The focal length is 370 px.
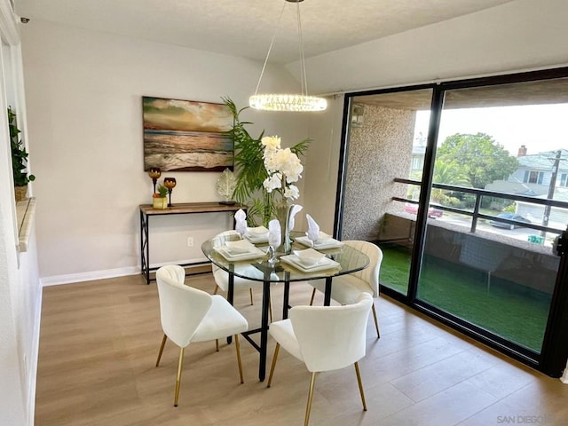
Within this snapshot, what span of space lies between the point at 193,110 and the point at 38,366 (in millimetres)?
2781

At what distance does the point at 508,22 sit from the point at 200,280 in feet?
11.6

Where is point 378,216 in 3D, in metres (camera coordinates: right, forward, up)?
(1.18, 4.58, -0.05)

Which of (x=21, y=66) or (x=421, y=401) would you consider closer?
(x=421, y=401)

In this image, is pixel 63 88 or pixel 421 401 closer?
pixel 421 401

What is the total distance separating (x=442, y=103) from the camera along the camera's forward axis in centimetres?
329

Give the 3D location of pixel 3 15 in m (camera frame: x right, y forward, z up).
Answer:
(-1.61, 2.10, 1.13)

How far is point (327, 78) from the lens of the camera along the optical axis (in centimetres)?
426

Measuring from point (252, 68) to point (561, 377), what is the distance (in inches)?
163

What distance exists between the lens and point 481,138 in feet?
10.2

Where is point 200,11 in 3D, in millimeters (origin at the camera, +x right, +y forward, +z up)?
(-631, 2756, 1513)

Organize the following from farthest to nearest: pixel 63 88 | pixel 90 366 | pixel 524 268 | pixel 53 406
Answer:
pixel 63 88 > pixel 524 268 > pixel 90 366 > pixel 53 406

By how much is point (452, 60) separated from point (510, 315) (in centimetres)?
216

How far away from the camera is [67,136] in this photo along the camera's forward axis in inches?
139

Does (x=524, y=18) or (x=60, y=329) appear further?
(x=60, y=329)

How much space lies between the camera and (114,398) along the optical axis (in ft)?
7.12

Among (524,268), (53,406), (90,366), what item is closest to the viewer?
(53,406)

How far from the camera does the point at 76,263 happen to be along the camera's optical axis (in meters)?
3.82

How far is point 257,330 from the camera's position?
2568mm

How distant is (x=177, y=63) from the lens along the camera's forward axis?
3941 mm

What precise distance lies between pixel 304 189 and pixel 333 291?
241 cm

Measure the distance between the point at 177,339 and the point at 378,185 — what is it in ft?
10.3

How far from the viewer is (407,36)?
2996 mm
